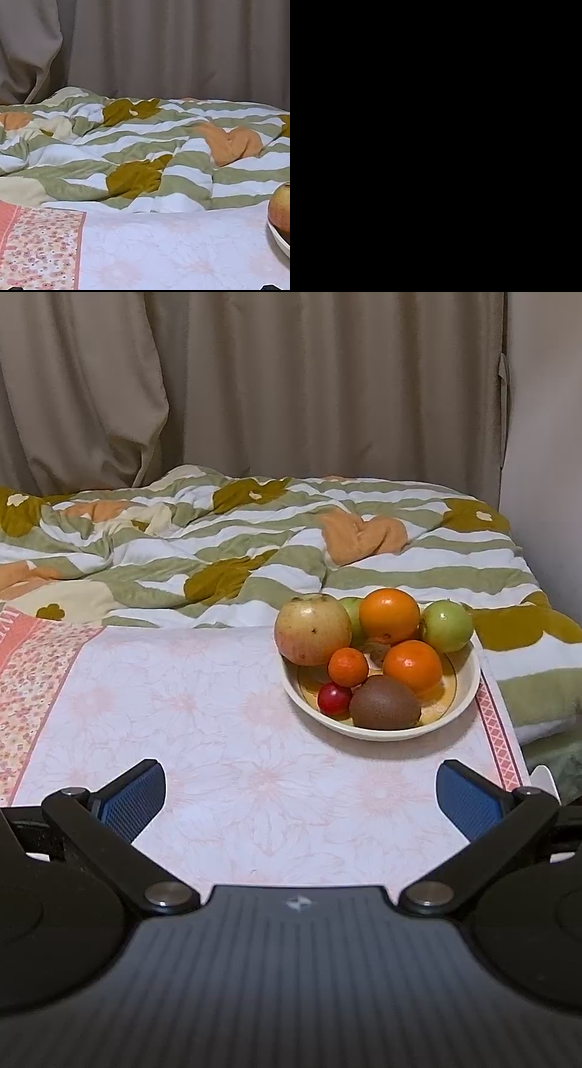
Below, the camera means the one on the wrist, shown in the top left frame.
What's the range from the camera to the striped flowered duvet at (70, 158)? I need it in mm. No need to be exact. Answer in a sentence.
=> The distance from the camera to the striped flowered duvet at (70, 158) is 1002 mm.
Depth to the spot at (187, 173), please. I need it in mm. No need to be exact. Answer in a sentence.
=> Looking through the camera, the spot at (187, 173) is about 886 mm away.
Work out how far the spot at (73, 5) is from the camera's viewpoint. I need it in mm. No need to be exact. Answer in a sentence.
=> The estimated depth of the spot at (73, 5) from the camera is 1373 mm.
From where this photo was taken, how far away is the spot at (210, 18)? I need it in mm. No need to be exact. Answer in a sentence.
=> The distance from the camera to the spot at (210, 18) is 1466 mm.
